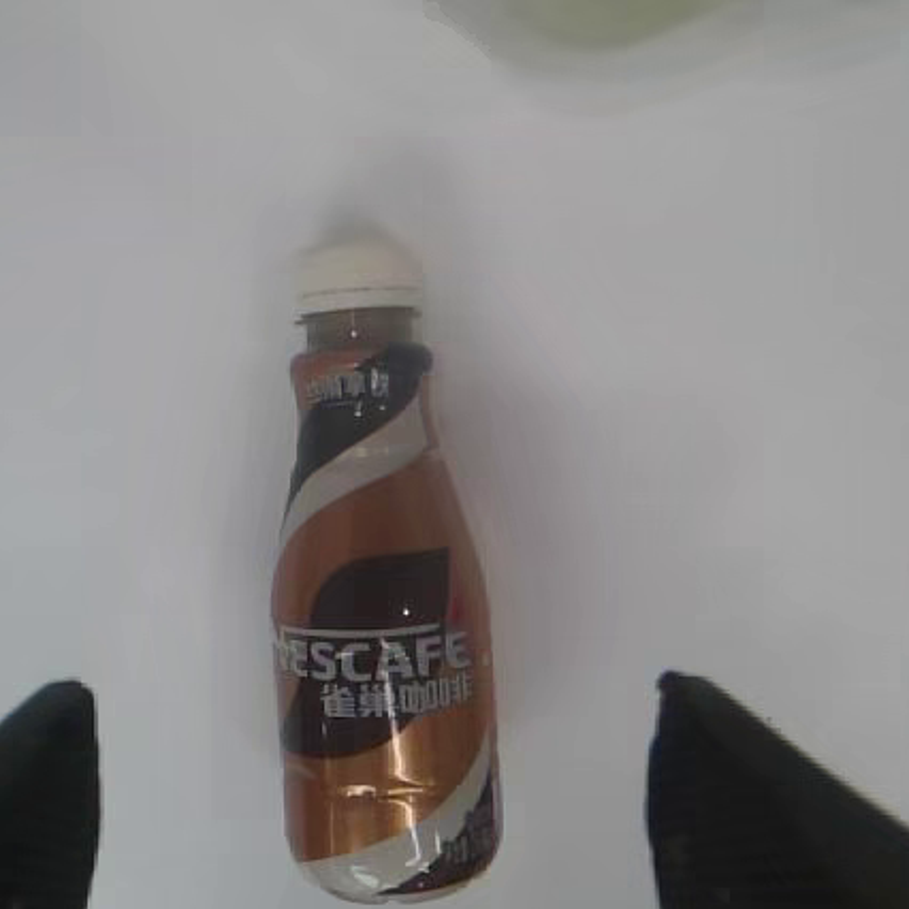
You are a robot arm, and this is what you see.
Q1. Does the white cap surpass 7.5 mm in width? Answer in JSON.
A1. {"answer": true}

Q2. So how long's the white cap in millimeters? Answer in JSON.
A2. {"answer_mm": 33}

